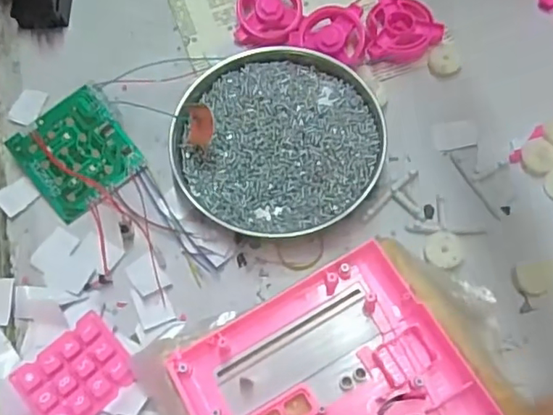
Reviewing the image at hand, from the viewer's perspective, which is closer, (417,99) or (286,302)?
(286,302)

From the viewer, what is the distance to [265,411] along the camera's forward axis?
0.963 feet

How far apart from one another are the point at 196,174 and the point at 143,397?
141mm

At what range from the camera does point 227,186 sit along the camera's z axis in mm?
372

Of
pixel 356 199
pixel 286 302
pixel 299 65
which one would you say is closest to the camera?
pixel 286 302

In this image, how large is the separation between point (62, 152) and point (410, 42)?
0.832 feet

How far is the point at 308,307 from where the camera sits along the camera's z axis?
31.9 centimetres

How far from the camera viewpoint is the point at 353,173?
35.8 cm

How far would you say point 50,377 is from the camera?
327 millimetres

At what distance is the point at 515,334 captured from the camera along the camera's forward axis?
1.095ft

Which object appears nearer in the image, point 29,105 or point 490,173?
point 490,173

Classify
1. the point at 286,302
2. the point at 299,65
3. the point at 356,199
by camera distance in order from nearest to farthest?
the point at 286,302 < the point at 356,199 < the point at 299,65

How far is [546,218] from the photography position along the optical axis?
359 mm

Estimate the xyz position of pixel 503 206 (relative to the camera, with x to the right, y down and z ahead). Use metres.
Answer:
(0.145, -0.001, 0.364)

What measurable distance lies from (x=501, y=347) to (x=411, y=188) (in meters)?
0.112

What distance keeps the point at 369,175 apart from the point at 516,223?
9.8 centimetres

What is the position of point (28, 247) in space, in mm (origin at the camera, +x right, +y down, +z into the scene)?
(-162, 26, 372)

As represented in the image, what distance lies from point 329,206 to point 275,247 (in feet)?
0.140

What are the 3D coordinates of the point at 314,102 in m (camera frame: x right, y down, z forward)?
(0.025, -0.070, 0.382)

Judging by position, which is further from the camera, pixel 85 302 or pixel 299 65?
pixel 299 65

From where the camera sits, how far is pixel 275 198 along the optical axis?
36.9 cm

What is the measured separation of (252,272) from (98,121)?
0.150 metres

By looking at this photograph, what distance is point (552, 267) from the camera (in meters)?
0.343
